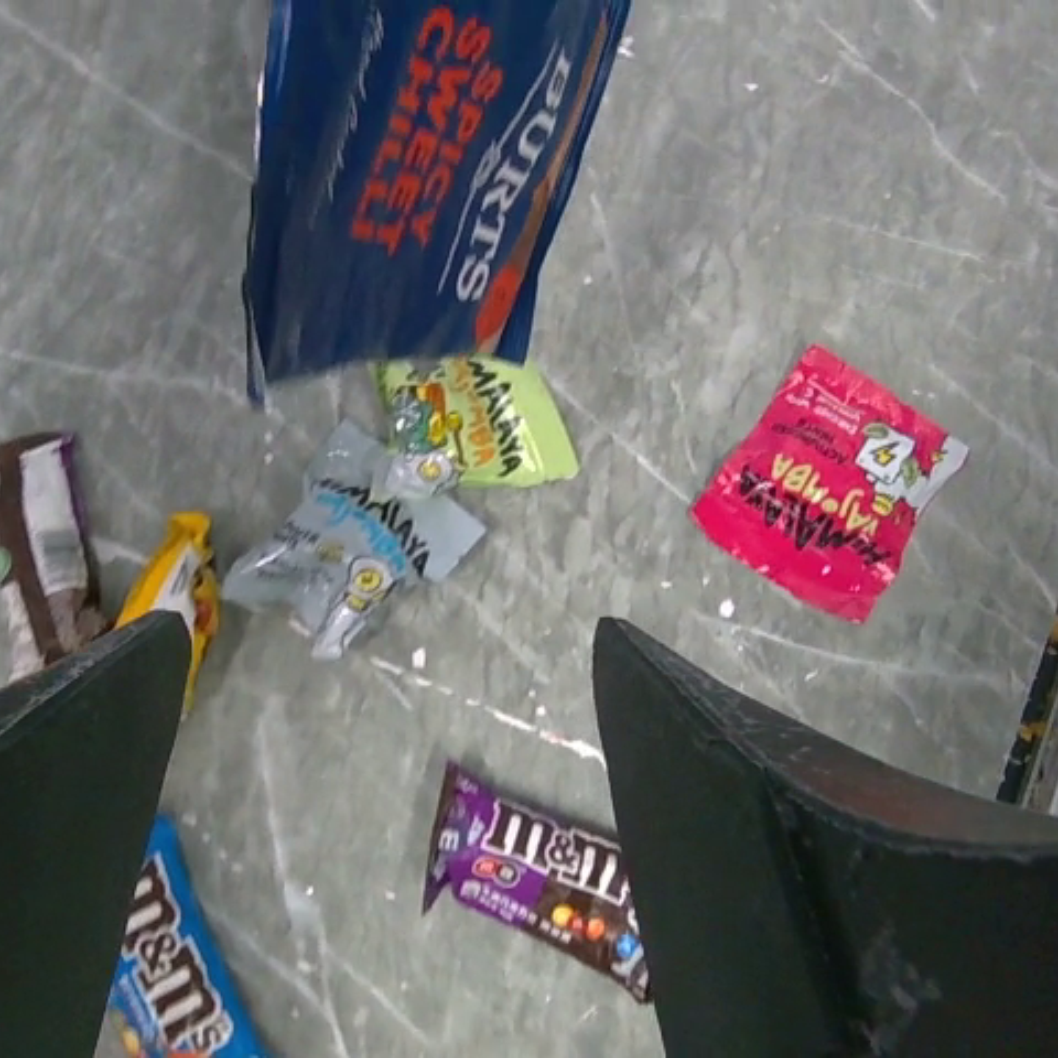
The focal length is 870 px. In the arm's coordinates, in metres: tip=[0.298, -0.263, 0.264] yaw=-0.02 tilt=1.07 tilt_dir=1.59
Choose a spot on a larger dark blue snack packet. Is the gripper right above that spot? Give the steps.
Larger dark blue snack packet: pixel (419, 122)
Going straight down, the gripper lands at: (472, 685)
Error right in the image ≈ -0.005 m
Error up in the image ≈ 0.127 m
Image right, in the arm's axes = (cos(yaw), sin(yaw)) = (cos(-0.02), sin(-0.02)) = (1.000, -0.020)
Image up, in the arm's axes = (-sin(yaw), cos(yaw)) = (0.020, 1.000)
Move = error right × image right + error up × image up = -0.005 × (1.000, -0.020) + 0.127 × (0.020, 1.000) = (-0.002, 0.127) m
Target = tip + move = (0.298, -0.263) + (-0.002, 0.127) = (0.296, -0.136) m
Distance to move = √((-0.002)² + 0.127²) = 0.127 m
Lined up (within 0.02 m)? 0.127 ≥ 0.02, so no
